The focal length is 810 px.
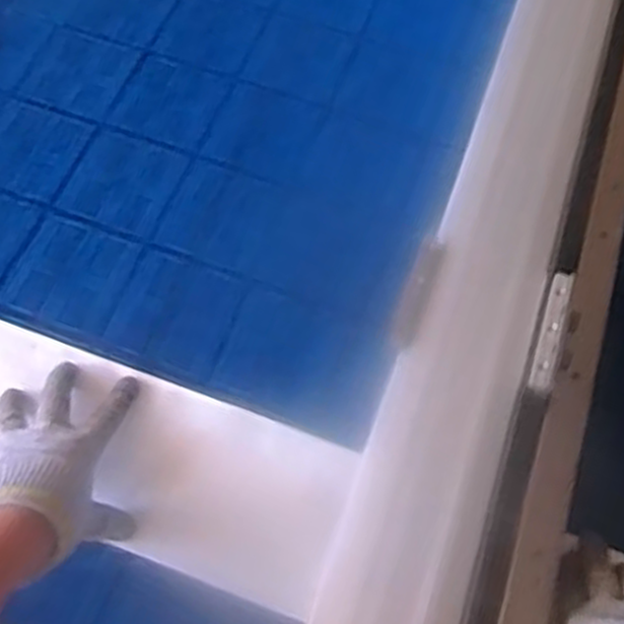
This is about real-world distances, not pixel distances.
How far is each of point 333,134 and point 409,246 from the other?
14.6cm

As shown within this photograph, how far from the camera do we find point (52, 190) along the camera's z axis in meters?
0.742

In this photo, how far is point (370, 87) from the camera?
81.8 centimetres

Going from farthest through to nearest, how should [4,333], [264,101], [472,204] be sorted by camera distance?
[264,101] → [4,333] → [472,204]

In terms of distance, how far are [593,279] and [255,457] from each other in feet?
0.993

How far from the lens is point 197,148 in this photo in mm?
766

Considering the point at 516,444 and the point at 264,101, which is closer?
the point at 516,444

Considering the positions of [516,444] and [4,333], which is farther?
[4,333]

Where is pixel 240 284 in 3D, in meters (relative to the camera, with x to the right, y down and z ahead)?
(-0.063, -0.026, 0.723)

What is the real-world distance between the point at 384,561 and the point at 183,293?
290 millimetres

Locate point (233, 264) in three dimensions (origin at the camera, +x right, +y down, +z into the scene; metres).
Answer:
(-0.070, -0.044, 0.731)

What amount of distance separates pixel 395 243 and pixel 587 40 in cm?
25.4

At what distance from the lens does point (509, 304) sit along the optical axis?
59.0 centimetres

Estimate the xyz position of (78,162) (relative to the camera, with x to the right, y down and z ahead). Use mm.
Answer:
(-221, -142, 755)

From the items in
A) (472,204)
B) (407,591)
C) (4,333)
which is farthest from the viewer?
(4,333)

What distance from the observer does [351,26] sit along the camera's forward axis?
845 millimetres

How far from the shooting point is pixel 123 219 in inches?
28.85

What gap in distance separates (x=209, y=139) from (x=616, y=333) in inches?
16.44

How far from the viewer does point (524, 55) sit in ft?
2.240

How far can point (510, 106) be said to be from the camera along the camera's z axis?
665 mm

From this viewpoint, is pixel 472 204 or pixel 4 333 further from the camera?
pixel 4 333

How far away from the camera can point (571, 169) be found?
2.114 feet

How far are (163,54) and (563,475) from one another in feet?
1.833
